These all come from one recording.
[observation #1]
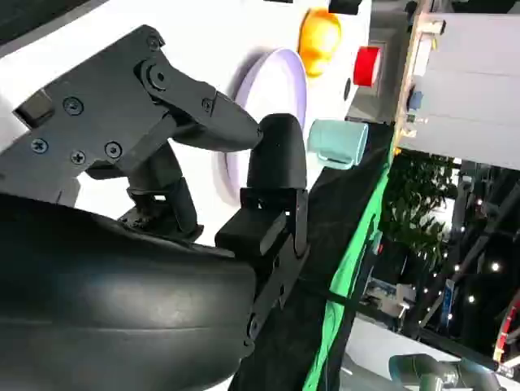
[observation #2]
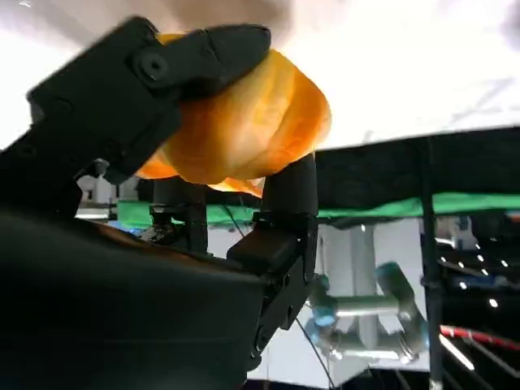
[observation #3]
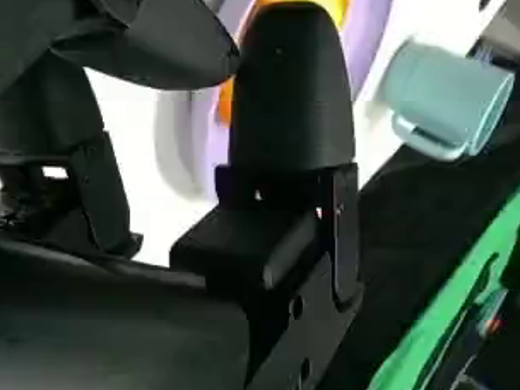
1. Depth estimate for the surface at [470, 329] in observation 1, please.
4.85 m
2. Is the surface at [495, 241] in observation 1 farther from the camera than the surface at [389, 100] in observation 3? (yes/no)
yes
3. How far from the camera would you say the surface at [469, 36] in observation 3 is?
0.79 m
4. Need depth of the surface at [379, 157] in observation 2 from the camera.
0.74 m
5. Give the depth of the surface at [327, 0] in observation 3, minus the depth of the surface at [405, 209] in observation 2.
-0.45 m
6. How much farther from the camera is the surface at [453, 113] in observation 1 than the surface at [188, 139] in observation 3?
1.76 m
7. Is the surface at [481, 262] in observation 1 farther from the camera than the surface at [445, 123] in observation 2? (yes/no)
yes
